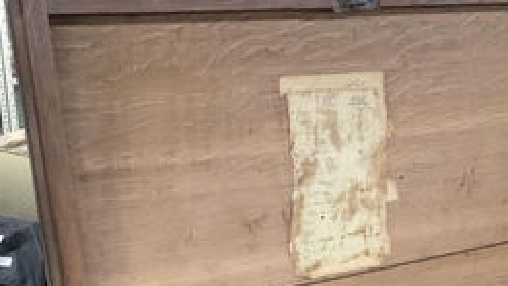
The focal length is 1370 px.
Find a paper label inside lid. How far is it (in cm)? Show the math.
Position in the image: (338, 173)
Edges: (336, 75), (338, 274)
Span in the image = sqrt((338 - 336)^2 + (274 - 75)^2) = 199 px
True span ≈ 23.8 cm
Depth = focal length * true span / span in the image = 1370 * 23.8 / 199 = 163.8 cm
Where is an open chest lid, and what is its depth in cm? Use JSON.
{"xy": [307, 175], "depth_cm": 161.3}
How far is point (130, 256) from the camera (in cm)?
150.8
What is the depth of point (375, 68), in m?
1.62
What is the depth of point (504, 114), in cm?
174.2
